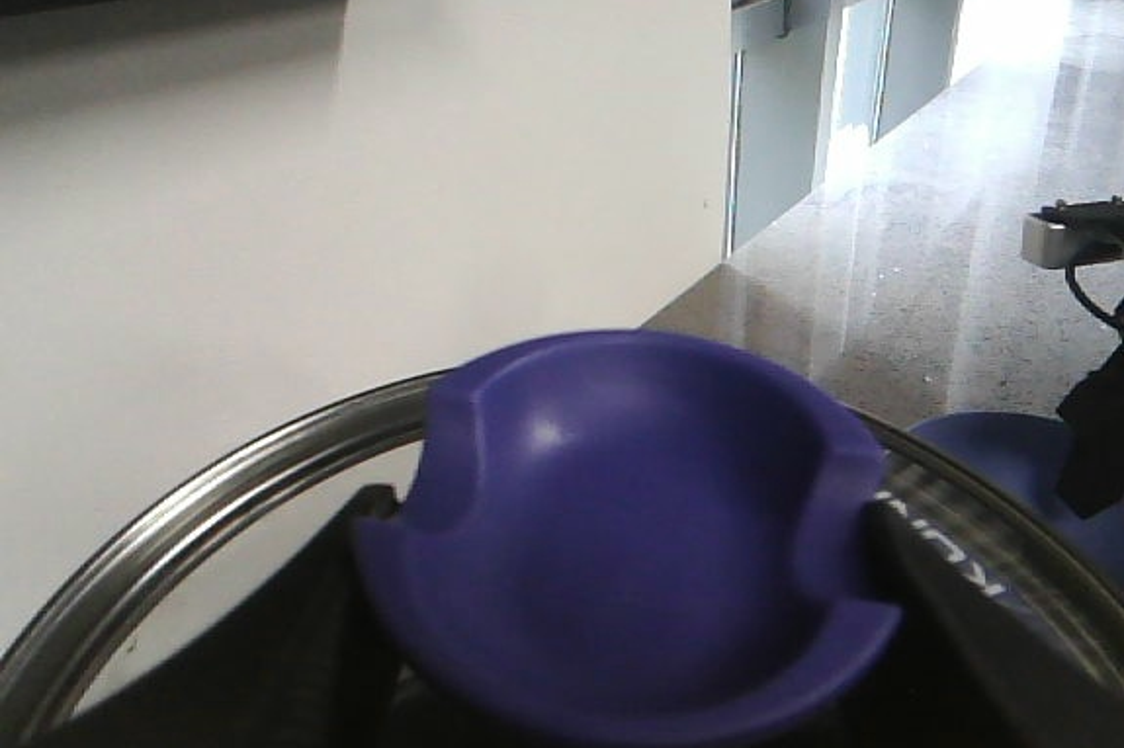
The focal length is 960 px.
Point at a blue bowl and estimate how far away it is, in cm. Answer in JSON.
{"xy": [618, 559], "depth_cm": 11.2}
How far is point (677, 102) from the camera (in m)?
0.705
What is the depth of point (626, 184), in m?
0.670
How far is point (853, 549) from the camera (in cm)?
10.8
